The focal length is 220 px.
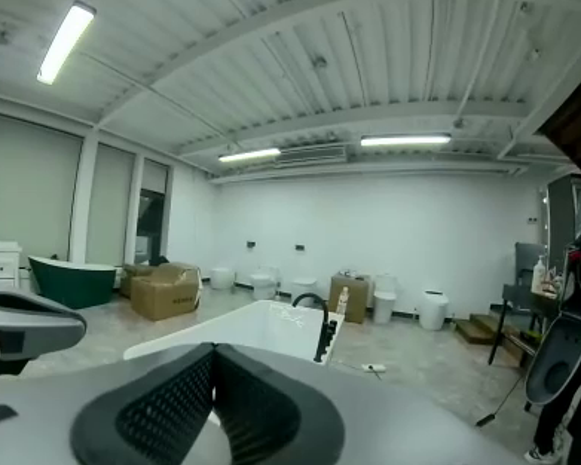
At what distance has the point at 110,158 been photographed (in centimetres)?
290.6

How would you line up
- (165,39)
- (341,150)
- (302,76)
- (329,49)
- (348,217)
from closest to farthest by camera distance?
(165,39) → (329,49) → (302,76) → (341,150) → (348,217)

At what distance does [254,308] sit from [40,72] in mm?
3007

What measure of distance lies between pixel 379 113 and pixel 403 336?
2858mm

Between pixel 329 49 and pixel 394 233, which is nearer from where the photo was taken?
pixel 329 49

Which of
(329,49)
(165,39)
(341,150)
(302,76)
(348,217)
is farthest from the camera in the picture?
(348,217)

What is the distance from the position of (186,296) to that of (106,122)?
2838 millimetres

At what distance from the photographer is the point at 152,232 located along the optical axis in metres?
3.869

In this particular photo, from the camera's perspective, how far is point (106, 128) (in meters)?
2.513

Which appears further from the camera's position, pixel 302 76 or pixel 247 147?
pixel 247 147

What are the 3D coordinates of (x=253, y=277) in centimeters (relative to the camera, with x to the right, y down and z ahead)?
(-67.8, 84.7, 417.7)

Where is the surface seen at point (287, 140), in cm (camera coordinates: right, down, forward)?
(0.0, -158.1, 380.0)

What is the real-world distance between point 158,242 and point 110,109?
2716 mm

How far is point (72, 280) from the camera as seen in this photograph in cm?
187.9

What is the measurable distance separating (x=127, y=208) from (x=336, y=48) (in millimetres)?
3893

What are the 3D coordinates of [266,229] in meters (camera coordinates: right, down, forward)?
(-0.505, -0.067, 4.896)

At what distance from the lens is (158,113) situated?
266.9 centimetres

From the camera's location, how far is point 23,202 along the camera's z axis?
1634 mm

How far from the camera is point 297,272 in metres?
4.583

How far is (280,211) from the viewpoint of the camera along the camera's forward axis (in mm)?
4815

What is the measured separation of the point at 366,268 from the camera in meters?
4.158

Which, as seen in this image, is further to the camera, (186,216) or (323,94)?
(186,216)

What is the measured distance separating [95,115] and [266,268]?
13.775 feet
